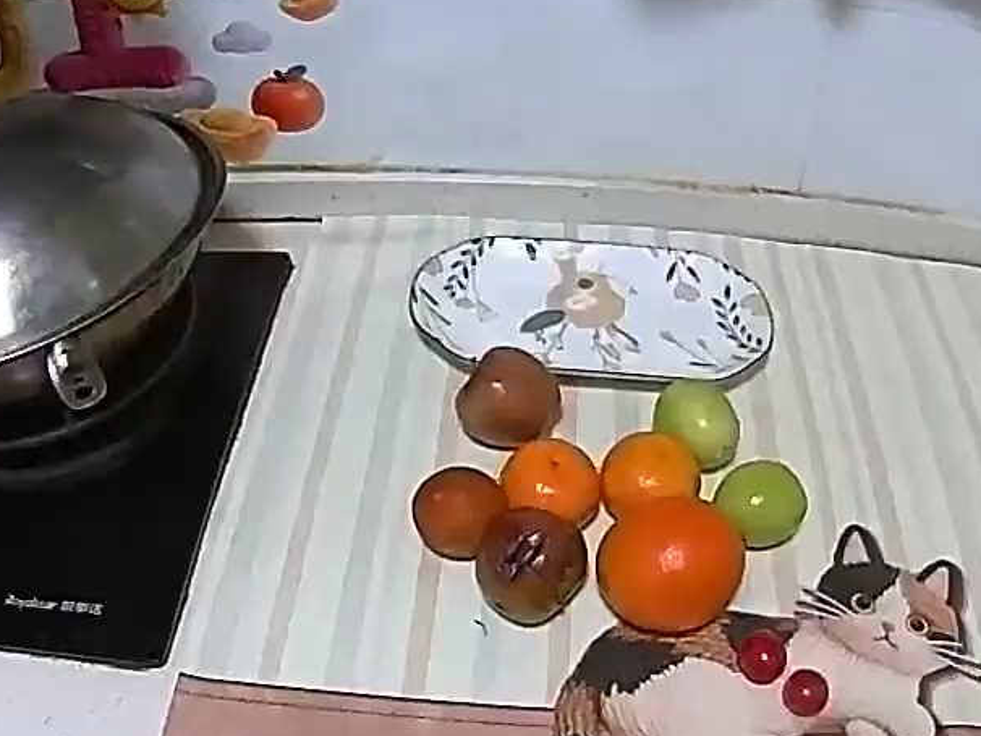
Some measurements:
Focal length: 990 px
Between the black hob at (62, 552) and the brownish fruit at (512, 398), what's the distance?
[A] 8.2 centimeters
[B] 15.9 centimeters
[C] 31.0 centimeters
[D] 60.2 centimeters
[C]
9 centimeters wide hole, the brownish fruit at (512, 398) pass or not
[A] No
[B] Yes
[B]
Report the depth value at the brownish fruit at (512, 398).
[A] 41.7 centimeters
[B] 62.9 centimeters
[B]
What distance is the black hob from the camera at?
[A] 61.8 centimeters
[B] 132.9 centimeters
[C] 285.4 centimeters
[D] 28.8 centimeters
[A]
